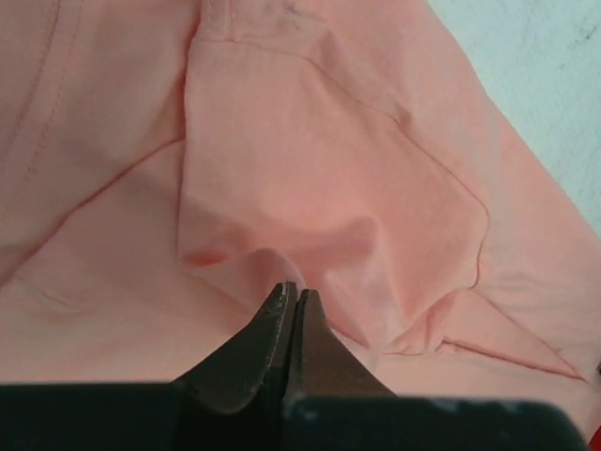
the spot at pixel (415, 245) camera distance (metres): 0.24
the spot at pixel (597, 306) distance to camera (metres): 0.39
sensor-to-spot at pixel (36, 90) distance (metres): 0.15
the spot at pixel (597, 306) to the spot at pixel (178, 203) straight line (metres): 0.36
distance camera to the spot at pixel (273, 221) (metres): 0.20
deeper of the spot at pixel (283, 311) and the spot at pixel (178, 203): spot at pixel (178, 203)
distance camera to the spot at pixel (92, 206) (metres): 0.17
